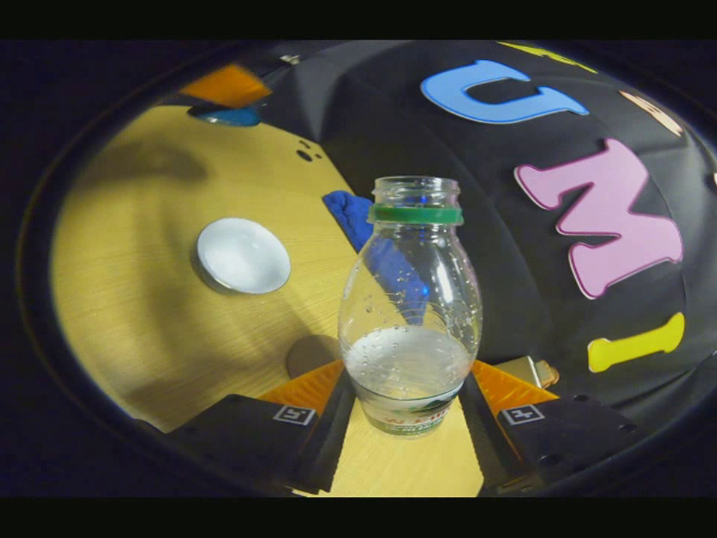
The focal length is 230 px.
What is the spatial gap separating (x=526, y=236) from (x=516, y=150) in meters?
0.204

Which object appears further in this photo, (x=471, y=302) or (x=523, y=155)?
(x=523, y=155)

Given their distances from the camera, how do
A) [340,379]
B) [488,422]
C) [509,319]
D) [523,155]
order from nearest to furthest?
1. [488,422]
2. [340,379]
3. [523,155]
4. [509,319]

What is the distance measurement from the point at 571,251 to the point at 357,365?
17.84 inches

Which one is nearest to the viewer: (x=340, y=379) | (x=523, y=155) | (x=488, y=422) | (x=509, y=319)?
(x=488, y=422)

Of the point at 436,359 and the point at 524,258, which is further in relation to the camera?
the point at 524,258

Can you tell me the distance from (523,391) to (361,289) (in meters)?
0.097

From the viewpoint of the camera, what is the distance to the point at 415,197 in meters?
0.079

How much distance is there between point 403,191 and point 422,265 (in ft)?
0.108

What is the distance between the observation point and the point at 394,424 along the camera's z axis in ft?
0.331

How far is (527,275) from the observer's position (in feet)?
1.172

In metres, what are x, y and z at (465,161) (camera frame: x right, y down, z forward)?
(0.194, -0.249, 0.359)

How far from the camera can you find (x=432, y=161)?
0.398 metres

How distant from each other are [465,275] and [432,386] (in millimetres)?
60

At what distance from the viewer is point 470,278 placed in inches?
3.38

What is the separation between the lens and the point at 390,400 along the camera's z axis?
9.1 centimetres

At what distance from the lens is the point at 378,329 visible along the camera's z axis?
87 millimetres

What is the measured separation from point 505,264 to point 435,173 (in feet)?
0.834

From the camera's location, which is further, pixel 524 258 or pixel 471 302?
pixel 524 258

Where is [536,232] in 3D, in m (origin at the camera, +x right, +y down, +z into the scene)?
(0.328, -0.091, 0.322)

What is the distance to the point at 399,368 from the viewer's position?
0.284 ft

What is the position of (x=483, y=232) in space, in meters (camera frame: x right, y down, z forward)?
(0.238, -0.087, 0.386)

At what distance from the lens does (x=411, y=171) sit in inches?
17.21
